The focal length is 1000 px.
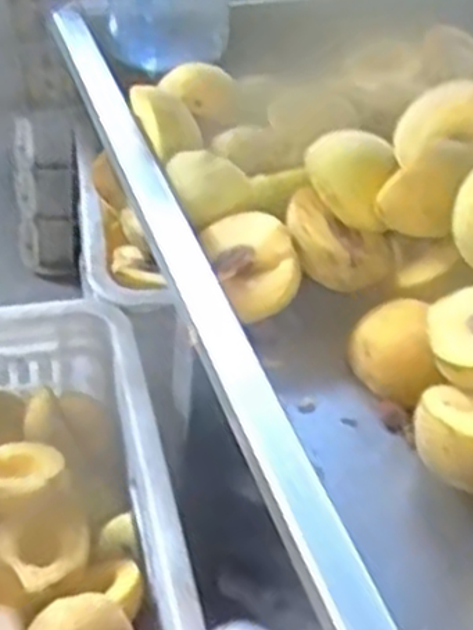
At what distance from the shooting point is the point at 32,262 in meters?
1.230

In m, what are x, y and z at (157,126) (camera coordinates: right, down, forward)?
(-0.050, -0.118, 0.619)

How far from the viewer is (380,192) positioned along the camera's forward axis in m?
0.554

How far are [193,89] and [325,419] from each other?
0.279 m

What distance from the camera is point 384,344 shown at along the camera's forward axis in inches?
21.06

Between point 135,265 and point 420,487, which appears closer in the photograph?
point 420,487

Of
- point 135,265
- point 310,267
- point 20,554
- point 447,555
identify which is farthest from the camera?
point 135,265

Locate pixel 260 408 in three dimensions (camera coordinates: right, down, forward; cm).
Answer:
(1.1, 4.5, 49.2)

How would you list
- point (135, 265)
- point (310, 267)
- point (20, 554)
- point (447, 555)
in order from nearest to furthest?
point (447, 555) < point (310, 267) < point (20, 554) < point (135, 265)

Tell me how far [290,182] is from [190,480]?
0.861 ft

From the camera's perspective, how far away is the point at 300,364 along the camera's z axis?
549 millimetres

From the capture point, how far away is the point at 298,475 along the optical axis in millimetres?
481

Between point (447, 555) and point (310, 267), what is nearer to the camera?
point (447, 555)

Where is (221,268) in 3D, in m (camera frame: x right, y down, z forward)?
(-0.009, -0.026, 0.560)

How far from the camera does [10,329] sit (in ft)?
2.522

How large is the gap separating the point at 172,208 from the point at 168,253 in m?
0.035

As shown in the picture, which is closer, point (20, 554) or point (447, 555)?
point (447, 555)

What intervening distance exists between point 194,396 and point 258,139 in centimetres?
20.0

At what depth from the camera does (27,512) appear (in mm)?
671

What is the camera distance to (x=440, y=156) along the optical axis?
1.781 ft

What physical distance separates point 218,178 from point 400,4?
1.234 feet

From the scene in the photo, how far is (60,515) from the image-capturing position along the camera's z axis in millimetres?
664

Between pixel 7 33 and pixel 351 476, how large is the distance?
25.33 inches
